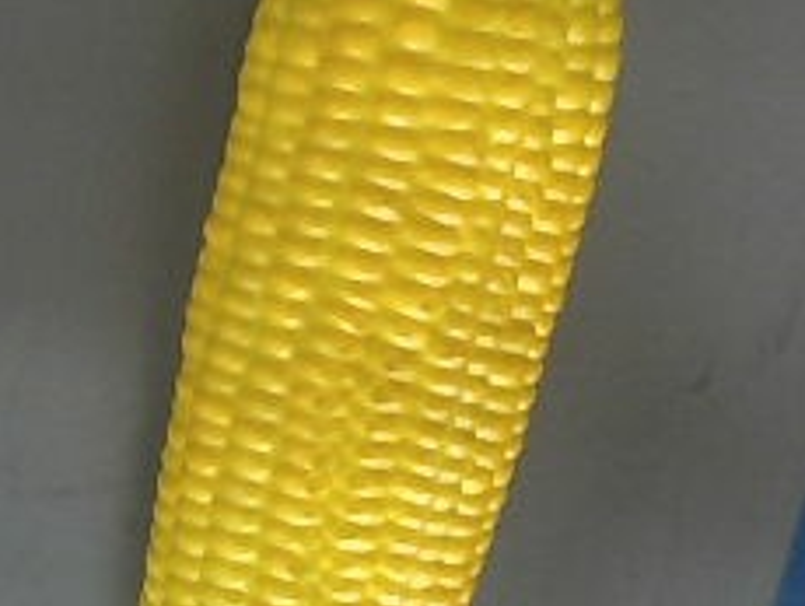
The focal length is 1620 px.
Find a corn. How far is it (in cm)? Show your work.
Pixel: (407, 187)
Opposite edges: (167, 442), (494, 517)
Apparent size = sqrt((494 - 167)**2 + (517 - 442)**2) = 335 px
Real size ~ 4.6 cm
Distance from the camera = focal length * real size / apparent size = 1620 * 4.6 / 335 = 22.2 cm
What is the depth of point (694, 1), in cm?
24.7
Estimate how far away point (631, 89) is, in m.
0.249
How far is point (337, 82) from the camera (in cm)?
20.9
